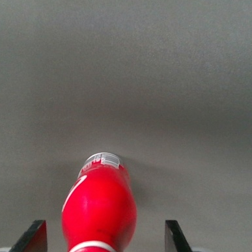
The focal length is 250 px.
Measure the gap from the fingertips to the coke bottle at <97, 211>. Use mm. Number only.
24

